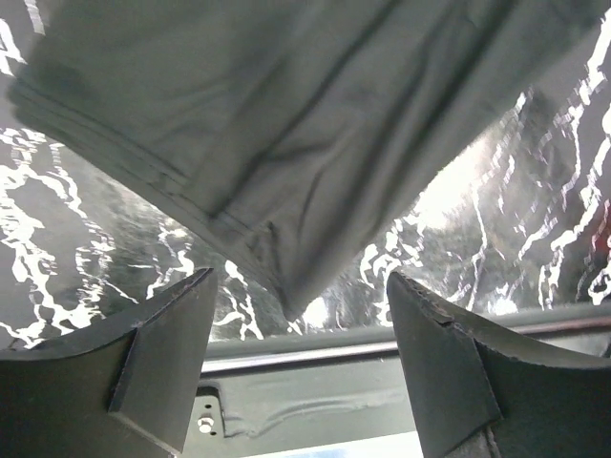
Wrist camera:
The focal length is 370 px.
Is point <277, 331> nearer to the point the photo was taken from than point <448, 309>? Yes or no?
No

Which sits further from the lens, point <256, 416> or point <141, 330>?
Point <256, 416>

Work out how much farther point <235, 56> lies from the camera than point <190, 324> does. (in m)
0.098 m

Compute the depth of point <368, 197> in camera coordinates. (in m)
0.272 m

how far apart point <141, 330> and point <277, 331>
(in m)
0.244 m

